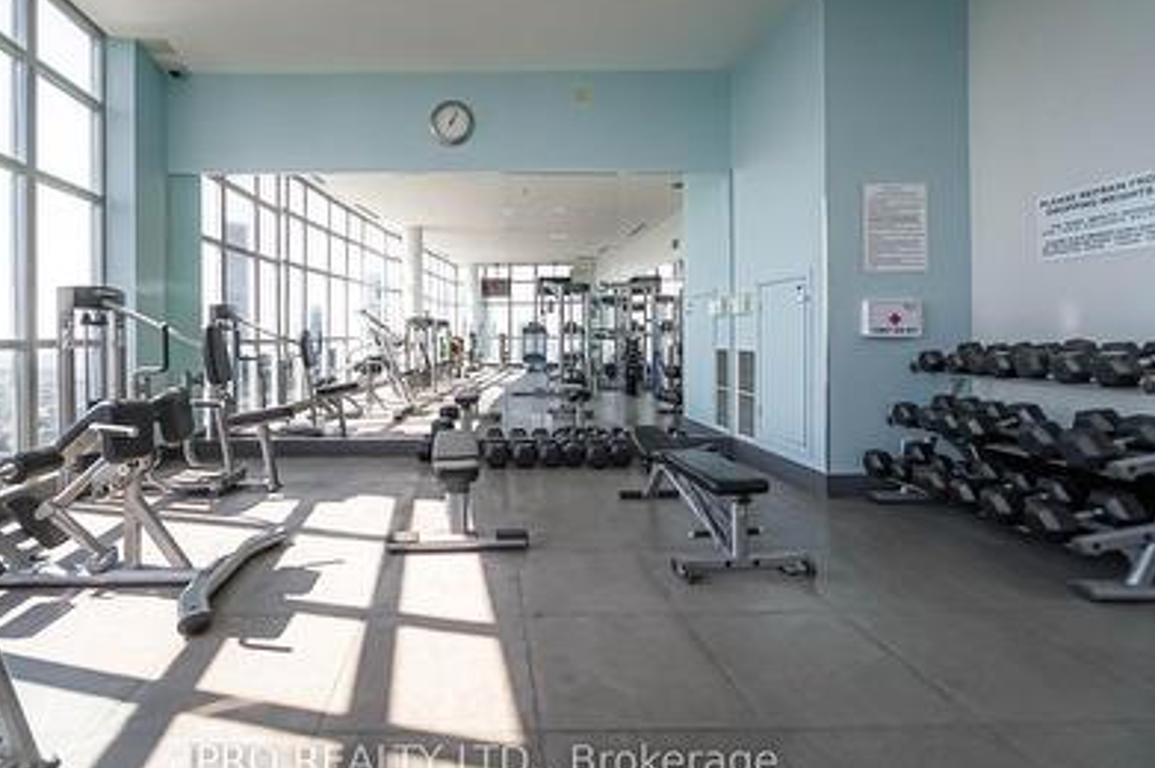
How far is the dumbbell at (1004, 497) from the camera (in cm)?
315.0
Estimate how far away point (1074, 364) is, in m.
3.086
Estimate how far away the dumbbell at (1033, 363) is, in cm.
332.0
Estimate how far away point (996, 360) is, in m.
3.582
